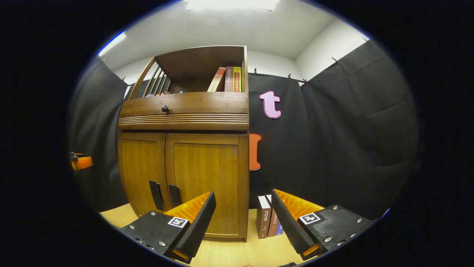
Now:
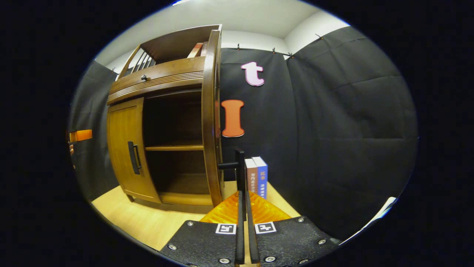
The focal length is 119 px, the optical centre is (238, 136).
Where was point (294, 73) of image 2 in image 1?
[309, 102]
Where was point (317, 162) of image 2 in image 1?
[328, 192]
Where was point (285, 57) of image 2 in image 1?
[300, 84]
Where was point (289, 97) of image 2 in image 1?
[304, 129]
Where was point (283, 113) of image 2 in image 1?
[298, 145]
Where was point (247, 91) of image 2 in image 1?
[265, 124]
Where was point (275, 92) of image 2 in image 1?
[291, 124]
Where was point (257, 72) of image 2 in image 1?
[275, 102]
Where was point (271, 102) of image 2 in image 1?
[288, 135]
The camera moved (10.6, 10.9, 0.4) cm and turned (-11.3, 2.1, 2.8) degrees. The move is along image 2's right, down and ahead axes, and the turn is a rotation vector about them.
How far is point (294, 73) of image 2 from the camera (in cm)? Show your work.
Same point in image 1: (309, 102)
Lens distortion: too large to triangulate
Depth ~ 99.7 cm
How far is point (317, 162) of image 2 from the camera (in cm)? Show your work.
Same point in image 1: (328, 192)
Lens distortion: too large to triangulate
Depth ~ 73.3 cm
